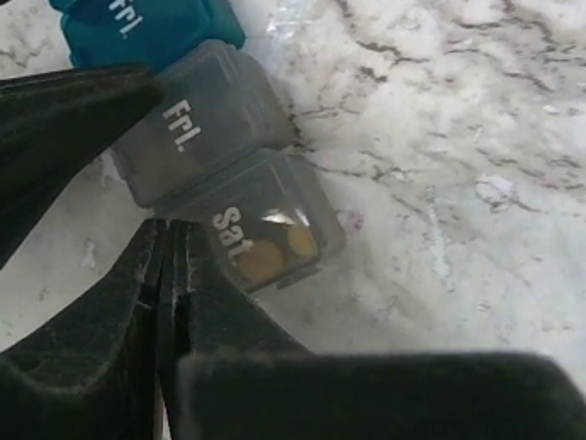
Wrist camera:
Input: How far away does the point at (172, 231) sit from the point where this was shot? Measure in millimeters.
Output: 133
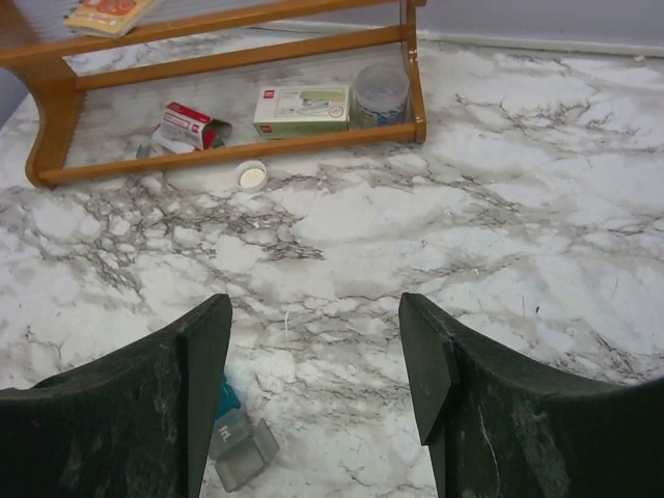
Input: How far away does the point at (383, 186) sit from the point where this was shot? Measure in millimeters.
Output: 455
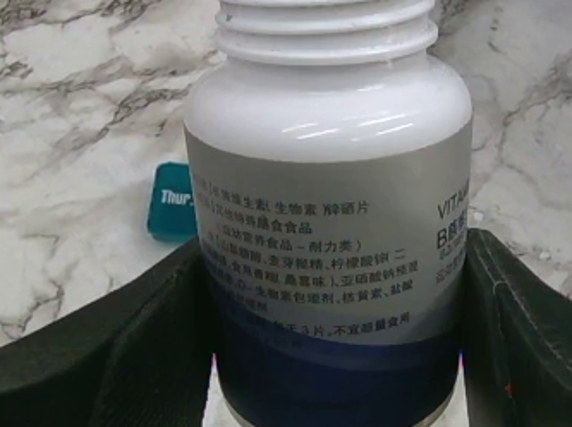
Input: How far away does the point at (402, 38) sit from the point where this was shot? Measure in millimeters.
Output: 101
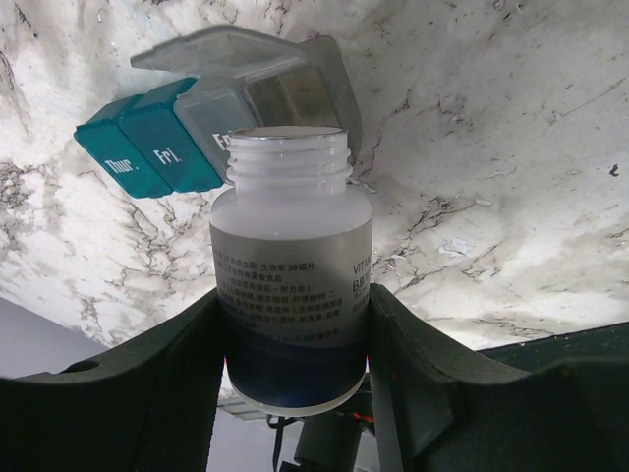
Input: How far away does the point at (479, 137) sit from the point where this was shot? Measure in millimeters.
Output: 132
